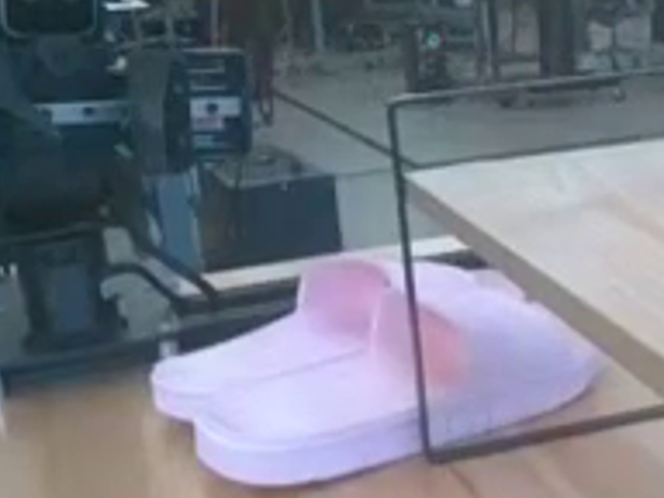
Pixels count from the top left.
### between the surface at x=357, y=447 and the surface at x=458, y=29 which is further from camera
The surface at x=458, y=29.

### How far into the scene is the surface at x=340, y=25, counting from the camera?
466 centimetres.

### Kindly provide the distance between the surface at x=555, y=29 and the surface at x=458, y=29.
40 centimetres.

